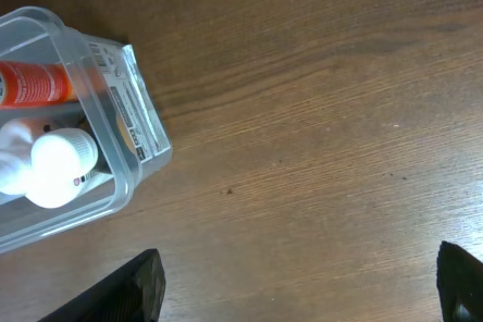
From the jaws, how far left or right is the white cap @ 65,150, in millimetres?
left 128
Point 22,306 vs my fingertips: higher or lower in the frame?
lower
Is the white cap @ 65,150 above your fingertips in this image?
yes
